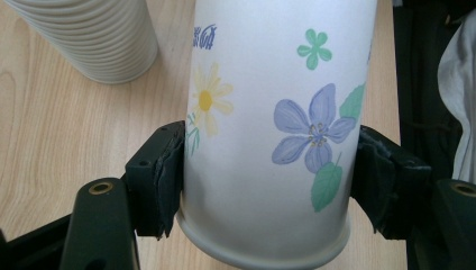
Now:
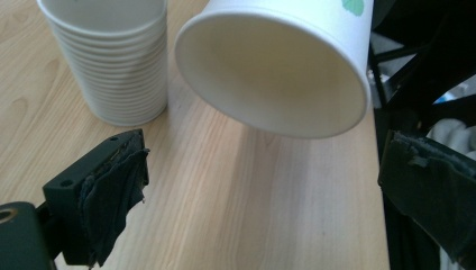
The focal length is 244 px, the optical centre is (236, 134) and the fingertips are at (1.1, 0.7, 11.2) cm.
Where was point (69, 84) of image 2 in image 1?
[47, 46]
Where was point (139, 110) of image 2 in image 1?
[131, 64]
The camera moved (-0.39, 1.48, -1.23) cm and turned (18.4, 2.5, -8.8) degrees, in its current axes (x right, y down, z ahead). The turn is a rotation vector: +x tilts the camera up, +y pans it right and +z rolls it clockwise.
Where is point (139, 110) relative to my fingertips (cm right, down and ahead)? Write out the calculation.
Same point in image 1: (131, 64)
Lens distortion: small
Corrected for the turn = (131, 64) rotated by (-18.4, -2.5, 8.8) degrees = (129, 128)
Parallax in y = 128 − 110 = 18 px
Pixels from centre = 128 − 134 = -6 px
Depth = (focal length × move down − pixels from centre × move ahead) / parallax = (244 × 1.48 − (-6) × (-1.23)) / 18 = (361.12 − 7.38) / 18 = 353.74 / 18 = 19.7 cm
Right of the camera = (x − centre x) × depth / focal length = (139 − 236) × 19.7 / 244 = -7.8 cm
Down from the camera = (y − centre y) × depth / focal length = (110 − 134) × 19.7 / 244 = -1.9 cm
Offset = (right, down, depth) − fingertips = (-7.8, -1.9, 19.7) − (1.1, 0.7, 11.2) = (-8.9, -2.6, 8.5) cm
Would the fingertips close on that exact spot? no
